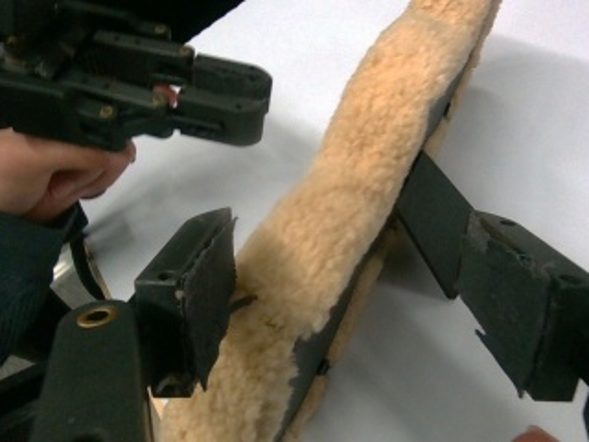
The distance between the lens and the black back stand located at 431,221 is 18.3 cm.
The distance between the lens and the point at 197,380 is 7.2 cm.
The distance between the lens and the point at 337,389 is 20.1 cm.
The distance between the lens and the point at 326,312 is 10.0 cm.
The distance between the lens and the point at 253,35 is 42.0 cm.
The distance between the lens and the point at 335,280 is 10.1 cm.
